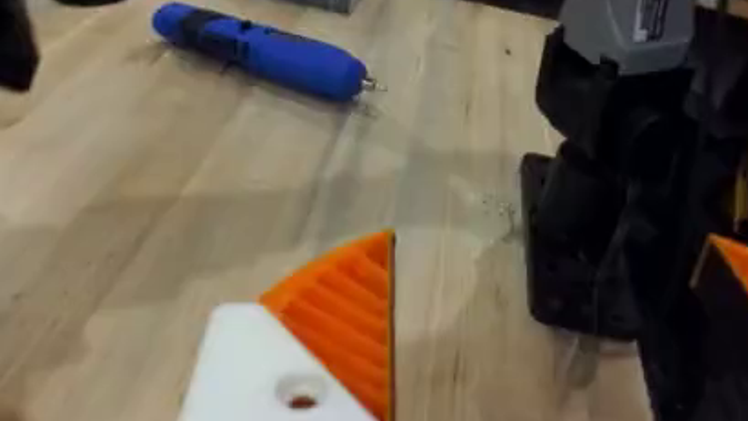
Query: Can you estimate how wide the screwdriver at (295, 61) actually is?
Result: 1.7 inches
